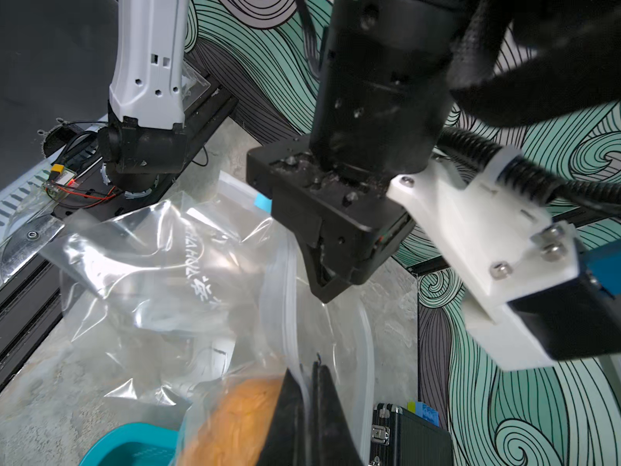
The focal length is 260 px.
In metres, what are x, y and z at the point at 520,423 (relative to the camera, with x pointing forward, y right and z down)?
(0.522, 0.419, 0.355)

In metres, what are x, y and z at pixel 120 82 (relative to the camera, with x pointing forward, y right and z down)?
(0.261, -0.190, -0.140)

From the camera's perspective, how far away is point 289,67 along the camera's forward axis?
54.1 cm

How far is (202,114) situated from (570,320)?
60.7 centimetres

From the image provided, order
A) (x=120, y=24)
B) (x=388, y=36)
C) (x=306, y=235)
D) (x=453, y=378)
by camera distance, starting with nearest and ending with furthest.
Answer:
(x=388, y=36) < (x=306, y=235) < (x=120, y=24) < (x=453, y=378)

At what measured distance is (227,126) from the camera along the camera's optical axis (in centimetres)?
57.4

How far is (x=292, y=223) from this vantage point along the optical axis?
110 mm

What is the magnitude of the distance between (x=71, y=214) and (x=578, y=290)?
0.483 meters

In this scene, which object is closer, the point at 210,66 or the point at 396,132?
the point at 396,132

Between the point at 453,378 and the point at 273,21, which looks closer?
the point at 273,21

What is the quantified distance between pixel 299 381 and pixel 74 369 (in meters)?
0.364

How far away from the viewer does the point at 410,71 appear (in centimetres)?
8.8

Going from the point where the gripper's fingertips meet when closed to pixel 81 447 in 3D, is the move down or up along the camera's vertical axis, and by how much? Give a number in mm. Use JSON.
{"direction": "down", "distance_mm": 168}

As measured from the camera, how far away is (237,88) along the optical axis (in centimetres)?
59.7

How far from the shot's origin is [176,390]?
0.329 m

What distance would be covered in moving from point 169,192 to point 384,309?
0.573m

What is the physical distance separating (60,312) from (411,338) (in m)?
0.741

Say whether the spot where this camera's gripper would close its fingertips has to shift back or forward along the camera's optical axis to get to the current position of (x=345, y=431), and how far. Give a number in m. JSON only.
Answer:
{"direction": "back", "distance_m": 0.028}

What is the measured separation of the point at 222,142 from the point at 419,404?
70.2 cm

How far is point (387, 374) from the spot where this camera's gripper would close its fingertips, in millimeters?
622

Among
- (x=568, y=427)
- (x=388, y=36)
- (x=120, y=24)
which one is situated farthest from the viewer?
(x=568, y=427)

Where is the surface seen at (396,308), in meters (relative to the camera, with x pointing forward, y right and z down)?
(0.732, 0.240, 0.196)

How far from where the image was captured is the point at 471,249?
0.101 meters

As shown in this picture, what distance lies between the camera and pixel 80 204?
1.155ft

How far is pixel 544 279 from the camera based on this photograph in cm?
8.8

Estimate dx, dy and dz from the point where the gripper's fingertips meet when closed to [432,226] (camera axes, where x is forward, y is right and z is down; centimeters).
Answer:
(0.8, 4.8, -5.2)

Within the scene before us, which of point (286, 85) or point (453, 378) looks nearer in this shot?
point (286, 85)
